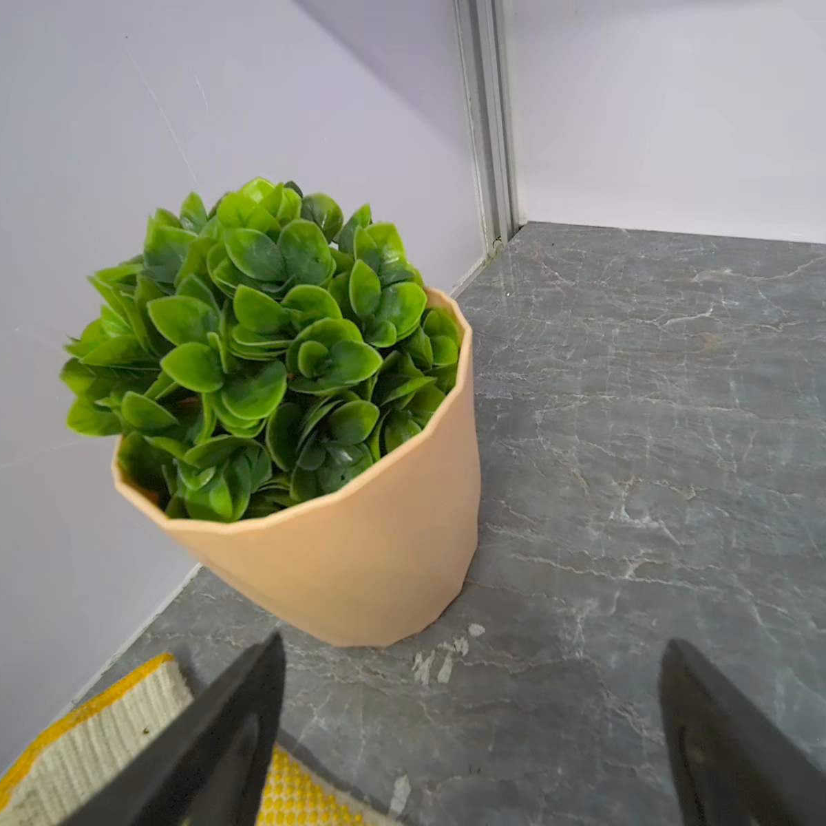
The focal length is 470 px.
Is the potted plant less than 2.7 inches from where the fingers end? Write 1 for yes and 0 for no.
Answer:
0
